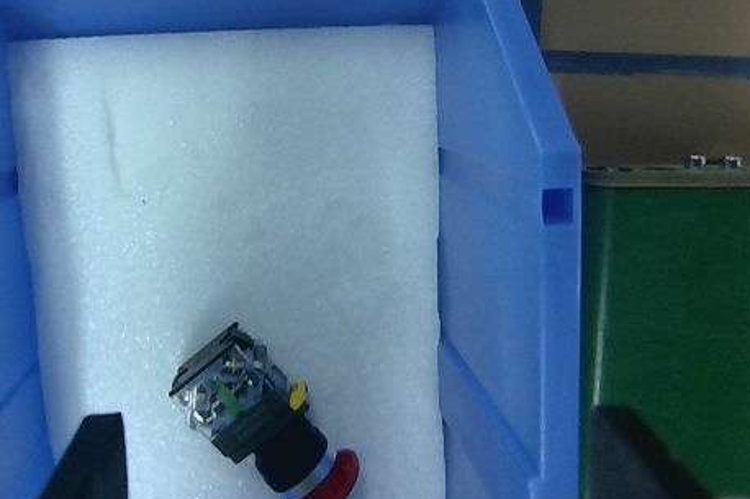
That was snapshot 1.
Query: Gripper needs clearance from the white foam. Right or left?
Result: Right
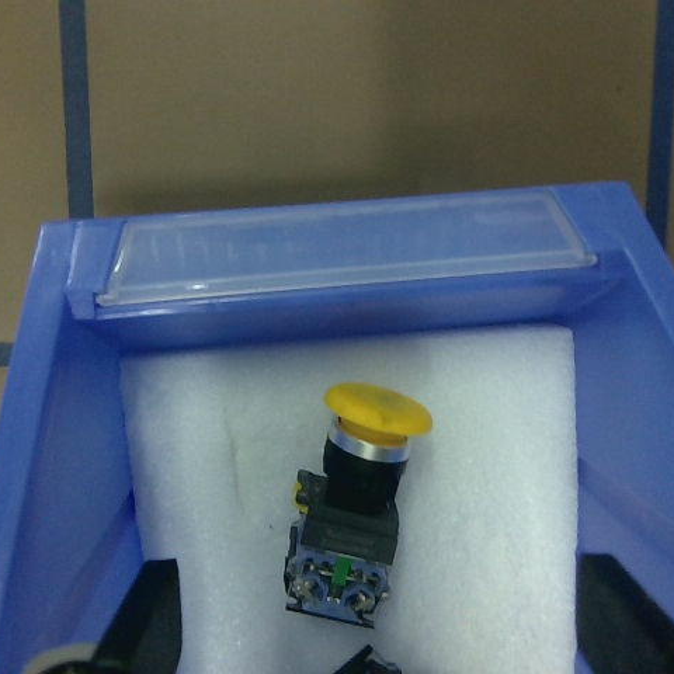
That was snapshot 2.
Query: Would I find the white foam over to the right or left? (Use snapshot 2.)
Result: Left
